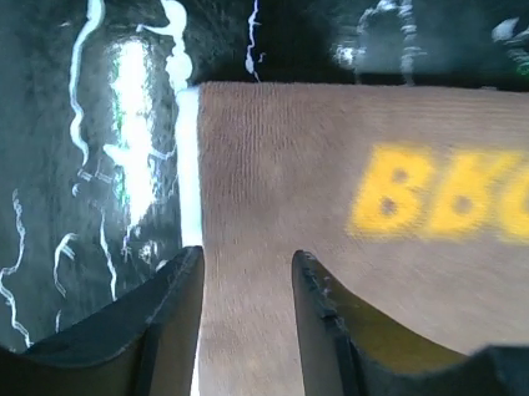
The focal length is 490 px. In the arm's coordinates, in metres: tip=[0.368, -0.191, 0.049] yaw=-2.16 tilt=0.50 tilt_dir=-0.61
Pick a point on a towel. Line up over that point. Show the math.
Towel: at (483, 213)
Where the gripper would land: (247, 232)
Gap right in the image ≈ 0.079 m
Gap up in the image ≈ 0.010 m
Image right, in the arm's axes = (cos(yaw), sin(yaw)) = (cos(-2.16), sin(-2.16)) = (-0.556, -0.831)
Image up, in the arm's axes = (-sin(yaw), cos(yaw)) = (0.831, -0.556)
Move = gap right × image right + gap up × image up = 0.079 × (-0.556, -0.831) + 0.010 × (0.831, -0.556) = (-0.036, -0.071) m
Goal = tip + move = (0.368, -0.191) + (-0.036, -0.071) = (0.332, -0.262) m
Length of the move = √((-0.036)² + (-0.071)²) = 0.080 m
Lined up to begin with (within 0.02 m)? 0.080 ≥ 0.02, so no
